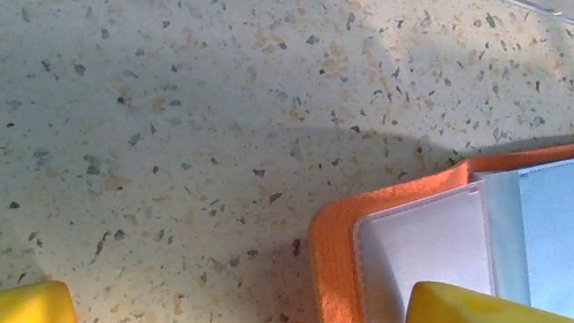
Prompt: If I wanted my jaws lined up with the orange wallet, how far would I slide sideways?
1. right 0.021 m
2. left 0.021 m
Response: 1

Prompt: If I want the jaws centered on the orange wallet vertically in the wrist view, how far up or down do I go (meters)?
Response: up 0.011 m

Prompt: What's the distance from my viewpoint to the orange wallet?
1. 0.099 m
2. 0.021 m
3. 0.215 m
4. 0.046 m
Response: 1

